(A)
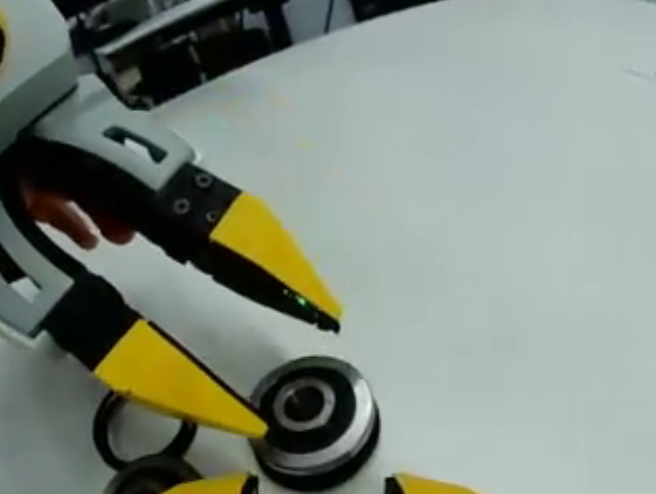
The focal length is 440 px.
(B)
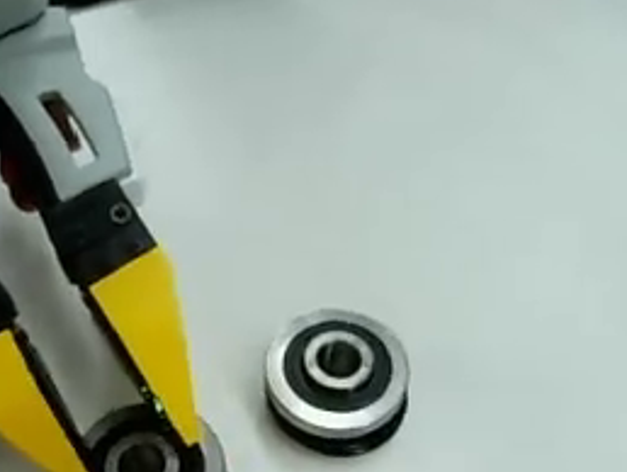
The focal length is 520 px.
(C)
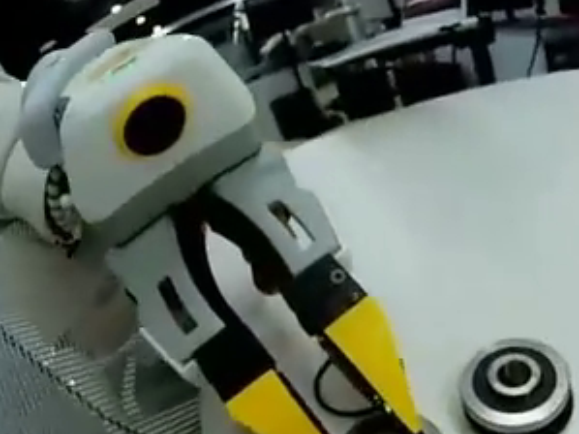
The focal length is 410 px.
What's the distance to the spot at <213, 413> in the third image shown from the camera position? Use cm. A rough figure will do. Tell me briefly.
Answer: The camera is 20 cm from the spot at <213, 413> in the third image shown.
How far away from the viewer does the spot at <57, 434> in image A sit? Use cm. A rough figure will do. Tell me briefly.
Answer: That's 16 cm.
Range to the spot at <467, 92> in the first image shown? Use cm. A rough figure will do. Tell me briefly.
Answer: Looks like 35 cm.
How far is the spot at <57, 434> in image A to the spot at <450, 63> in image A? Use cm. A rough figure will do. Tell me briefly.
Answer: Somewhere around 45 cm.
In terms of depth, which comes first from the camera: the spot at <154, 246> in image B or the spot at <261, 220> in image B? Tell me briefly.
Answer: Should be the spot at <154, 246> in image B.
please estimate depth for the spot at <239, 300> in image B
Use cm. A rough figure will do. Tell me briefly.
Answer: The spot at <239, 300> in image B sits about 18 cm away.
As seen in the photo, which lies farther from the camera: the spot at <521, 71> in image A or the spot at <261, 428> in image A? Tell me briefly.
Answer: Looks like the spot at <521, 71> in image A.
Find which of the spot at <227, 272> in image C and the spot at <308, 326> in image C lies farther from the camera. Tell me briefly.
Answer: the spot at <227, 272> in image C
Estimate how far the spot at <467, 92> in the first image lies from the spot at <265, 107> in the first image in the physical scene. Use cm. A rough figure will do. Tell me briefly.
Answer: Roughly 19 cm in a straight line.
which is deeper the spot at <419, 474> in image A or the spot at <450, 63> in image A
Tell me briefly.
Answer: The spot at <450, 63> in image A sits farther back.
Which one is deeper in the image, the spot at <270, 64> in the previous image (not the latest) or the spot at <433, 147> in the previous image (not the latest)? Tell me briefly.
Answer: The spot at <270, 64> in the previous image (not the latest) is the more distant one.
